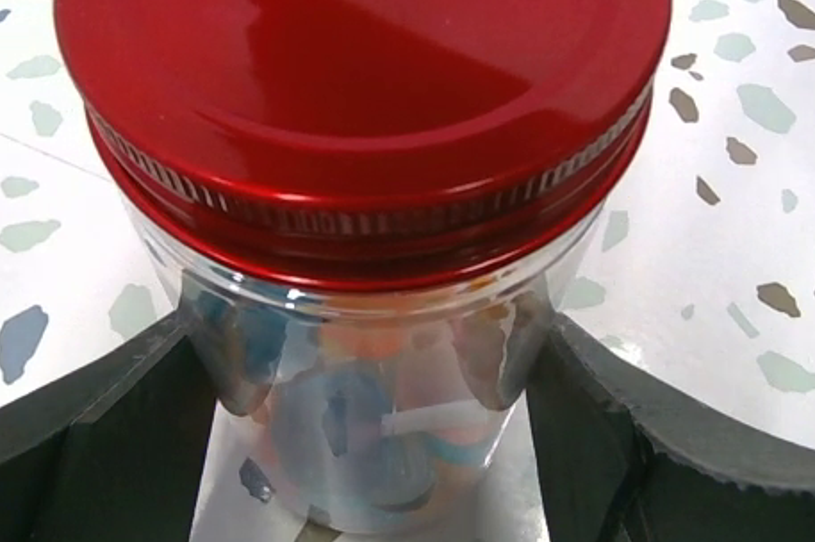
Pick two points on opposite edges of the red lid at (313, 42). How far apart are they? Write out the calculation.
True span ~ 5.6 cm
Opposite edges: (61, 42), (662, 42)
Span in the image = 662 - 61 = 601 px
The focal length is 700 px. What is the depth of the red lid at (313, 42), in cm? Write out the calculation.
Distance from the camera = focal length * true span / span in the image = 700 * 5.6 / 601 = 6.5 cm
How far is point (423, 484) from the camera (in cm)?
12.3
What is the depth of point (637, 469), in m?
0.076
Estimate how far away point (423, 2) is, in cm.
6.8
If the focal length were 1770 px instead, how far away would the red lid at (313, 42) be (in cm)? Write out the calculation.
Distance from the camera = focal length * true span / span in the image = 1770 * 5.6 / 601 = 16.5 cm
